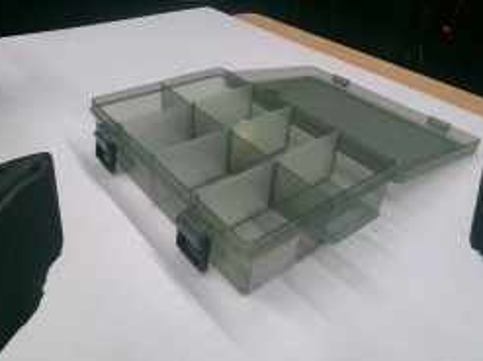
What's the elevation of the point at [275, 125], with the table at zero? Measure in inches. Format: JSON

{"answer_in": 1.2}

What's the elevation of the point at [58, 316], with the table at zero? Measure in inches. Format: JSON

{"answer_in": 0.0}

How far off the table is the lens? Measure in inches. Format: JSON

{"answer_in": 7.7}

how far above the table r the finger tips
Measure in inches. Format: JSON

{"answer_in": 5.2}

